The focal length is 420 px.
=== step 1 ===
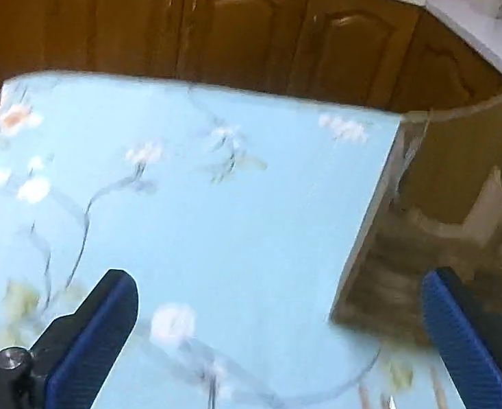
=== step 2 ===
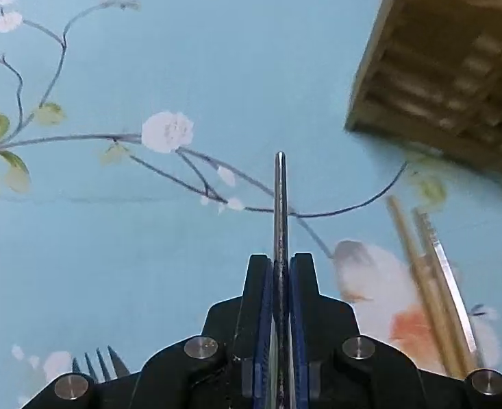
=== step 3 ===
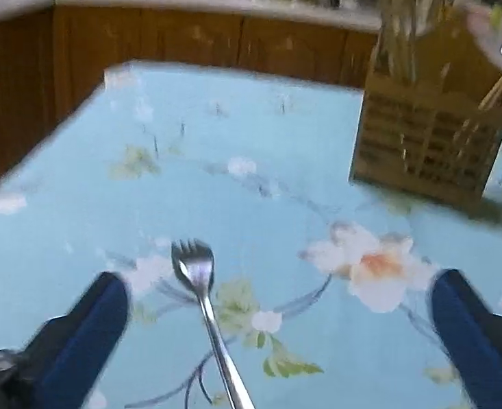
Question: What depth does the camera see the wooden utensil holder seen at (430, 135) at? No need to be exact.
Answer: ~38 centimetres.

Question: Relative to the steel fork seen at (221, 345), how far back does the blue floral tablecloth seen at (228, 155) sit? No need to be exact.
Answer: ~21 centimetres.

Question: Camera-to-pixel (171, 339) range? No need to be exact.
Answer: ~24 centimetres.

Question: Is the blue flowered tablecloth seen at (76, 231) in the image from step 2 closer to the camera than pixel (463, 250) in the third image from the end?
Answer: Yep.

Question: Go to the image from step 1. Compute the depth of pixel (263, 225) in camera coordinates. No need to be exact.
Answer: ~37 centimetres.

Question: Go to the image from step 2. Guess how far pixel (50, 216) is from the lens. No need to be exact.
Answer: ~20 centimetres.

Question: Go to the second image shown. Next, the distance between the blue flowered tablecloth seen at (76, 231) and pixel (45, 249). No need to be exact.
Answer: ~2 centimetres.

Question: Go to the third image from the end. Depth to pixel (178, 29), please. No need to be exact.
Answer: ~115 centimetres.

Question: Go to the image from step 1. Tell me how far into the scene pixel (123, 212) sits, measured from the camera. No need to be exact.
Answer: ~35 centimetres.

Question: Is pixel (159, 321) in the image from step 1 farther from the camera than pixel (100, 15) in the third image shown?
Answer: Nope.

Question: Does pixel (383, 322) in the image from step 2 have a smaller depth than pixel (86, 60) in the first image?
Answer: Yep.

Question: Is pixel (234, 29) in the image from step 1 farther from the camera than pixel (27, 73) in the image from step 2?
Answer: Yep.

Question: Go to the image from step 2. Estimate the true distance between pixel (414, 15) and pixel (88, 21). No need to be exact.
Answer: ~23 centimetres.

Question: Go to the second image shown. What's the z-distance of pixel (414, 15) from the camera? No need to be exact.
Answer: ~19 centimetres.

